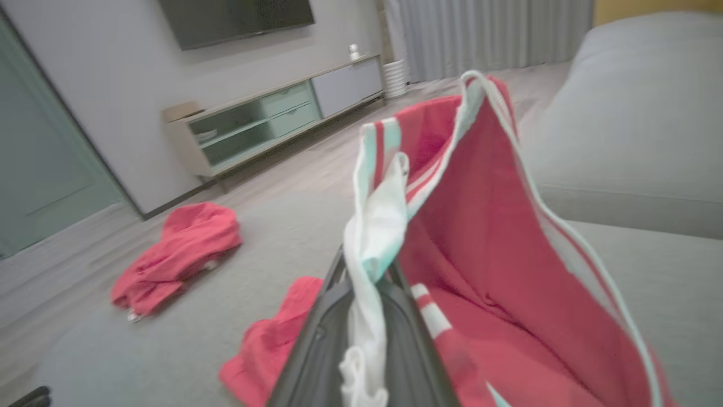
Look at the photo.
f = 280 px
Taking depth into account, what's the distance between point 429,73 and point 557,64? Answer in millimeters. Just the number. 1446
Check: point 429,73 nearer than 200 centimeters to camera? no
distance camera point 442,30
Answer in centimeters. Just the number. 319.5
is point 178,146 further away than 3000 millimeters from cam no
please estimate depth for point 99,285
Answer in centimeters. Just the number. 127.1
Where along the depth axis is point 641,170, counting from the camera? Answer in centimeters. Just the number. 35.9
